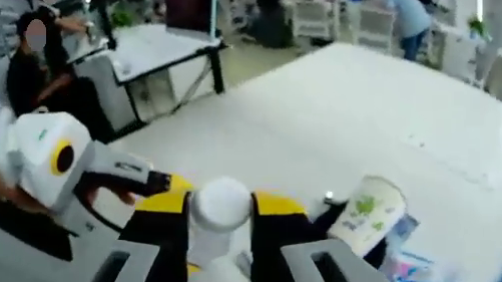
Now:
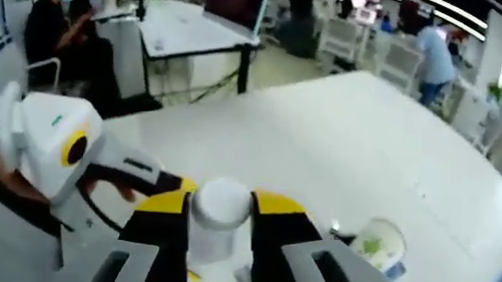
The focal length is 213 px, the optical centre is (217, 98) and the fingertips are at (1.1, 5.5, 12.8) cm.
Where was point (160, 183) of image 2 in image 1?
[151, 181]
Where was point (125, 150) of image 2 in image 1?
[114, 155]
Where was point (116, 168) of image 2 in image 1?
[109, 173]
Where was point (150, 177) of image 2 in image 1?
[141, 177]
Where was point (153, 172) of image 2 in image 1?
[143, 172]
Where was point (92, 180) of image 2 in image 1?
[92, 188]
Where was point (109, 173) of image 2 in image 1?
[104, 178]
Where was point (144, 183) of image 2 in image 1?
[137, 183]
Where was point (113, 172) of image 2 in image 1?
[107, 177]
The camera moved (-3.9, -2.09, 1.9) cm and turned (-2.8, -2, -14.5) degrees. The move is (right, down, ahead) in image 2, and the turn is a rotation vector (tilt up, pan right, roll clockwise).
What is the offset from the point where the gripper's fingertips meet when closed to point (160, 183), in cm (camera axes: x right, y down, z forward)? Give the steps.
In image 1: (151, 181)
Lens distortion: small
Without the rotation = (151, 181) rotated by (2.8, 2, 14.5) degrees = (143, 151)
Shift in y = 151 - 183 = -32 px
Pixels from centre = 151 - 98 = 53 px
Depth = (focal length * move down - pixels from centre * move ahead) / shift = (213 * (-2.09) - 53 * 1.9) / (-32) = (-445.17 - 100.7) / (-32) = -545.87 / (-32) = 17.1 cm
Right of the camera ≈ -5.0 cm
Down from the camera ≈ 7.4 cm
From the fingertips = (right, down, depth) - fingertips = (-5.0, 7.4, 17.1) - (1.1, 5.5, 12.8) = (-6.1, 1.9, 4.3) cm
Is that point where the fingertips would close? no
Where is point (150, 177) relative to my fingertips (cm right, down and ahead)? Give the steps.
In image 1: (141, 177)
Lens distortion: noticeable, but triangulation still works here
Without the rotation = (141, 177) rotated by (2.8, 2, 14.5) degrees = (135, 145)
Shift in y = 145 - 177 = -32 px
Pixels from centre = 145 - 98 = 47 px
Depth = (focal length * move down - pixels from centre * move ahead) / shift = (213 * (-2.09) - 47 * 1.9) / (-32) = (-445.17 - 89.3) / (-32) = -534.47 / (-32) = 16.7 cm
Right of the camera ≈ -5.7 cm
Down from the camera ≈ 6.7 cm
From the fingertips = (right, down, depth) - fingertips = (-5.7, 6.7, 16.7) - (1.1, 5.5, 12.8) = (-6.8, 1.2, 3.9) cm
Is that point where the fingertips would close? no
